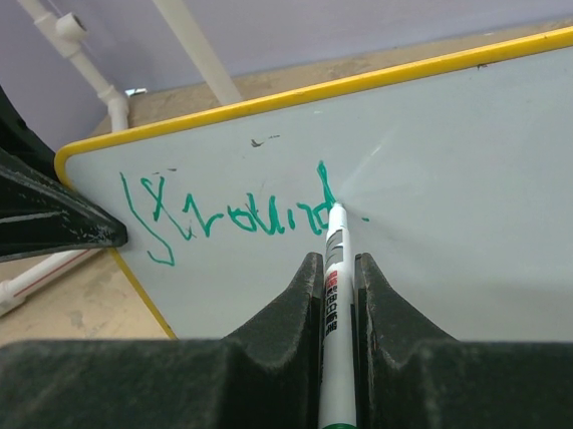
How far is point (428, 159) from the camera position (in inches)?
7.01

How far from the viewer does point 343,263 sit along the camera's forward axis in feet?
0.465

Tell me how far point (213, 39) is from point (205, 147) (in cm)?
60.3

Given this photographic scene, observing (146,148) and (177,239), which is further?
(177,239)

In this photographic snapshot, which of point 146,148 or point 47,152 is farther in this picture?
point 47,152

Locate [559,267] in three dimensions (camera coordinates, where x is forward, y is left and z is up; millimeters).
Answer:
(177, -120, -23)

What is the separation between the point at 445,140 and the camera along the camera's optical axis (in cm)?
17.1

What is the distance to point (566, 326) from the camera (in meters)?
0.190

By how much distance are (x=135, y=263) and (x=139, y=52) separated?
26.33 inches

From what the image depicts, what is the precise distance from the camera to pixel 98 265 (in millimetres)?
561

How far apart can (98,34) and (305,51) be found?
40.1cm

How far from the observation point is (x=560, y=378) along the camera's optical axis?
1.18 inches

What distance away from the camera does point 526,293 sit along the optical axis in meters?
0.191

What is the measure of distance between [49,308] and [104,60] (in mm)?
537

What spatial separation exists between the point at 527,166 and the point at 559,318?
0.081 meters

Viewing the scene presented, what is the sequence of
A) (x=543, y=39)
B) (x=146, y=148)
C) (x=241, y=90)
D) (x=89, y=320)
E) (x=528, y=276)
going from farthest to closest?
(x=241, y=90) > (x=89, y=320) > (x=146, y=148) > (x=528, y=276) > (x=543, y=39)

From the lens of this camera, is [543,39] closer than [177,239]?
Yes

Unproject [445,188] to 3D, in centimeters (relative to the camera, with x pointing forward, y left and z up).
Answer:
(18.2, -6.9, 1.1)

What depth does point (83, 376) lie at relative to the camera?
35 millimetres

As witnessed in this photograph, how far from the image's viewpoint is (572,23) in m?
0.478

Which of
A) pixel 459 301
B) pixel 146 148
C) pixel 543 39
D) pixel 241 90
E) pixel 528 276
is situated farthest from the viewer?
pixel 241 90

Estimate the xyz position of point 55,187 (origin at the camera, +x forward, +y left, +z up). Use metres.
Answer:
(0.256, 0.125, 0.015)

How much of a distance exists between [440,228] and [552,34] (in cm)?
9.0
